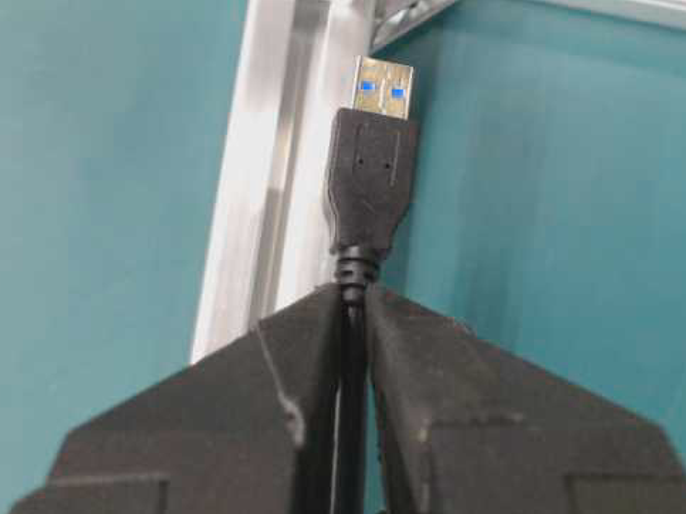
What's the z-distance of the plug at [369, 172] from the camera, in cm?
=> 16.3
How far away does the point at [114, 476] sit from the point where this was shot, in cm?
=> 7.3
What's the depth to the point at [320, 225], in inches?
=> 8.3
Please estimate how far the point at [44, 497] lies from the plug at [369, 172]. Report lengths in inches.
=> 4.0
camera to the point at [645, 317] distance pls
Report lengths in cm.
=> 23.7
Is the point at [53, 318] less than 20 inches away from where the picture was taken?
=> Yes
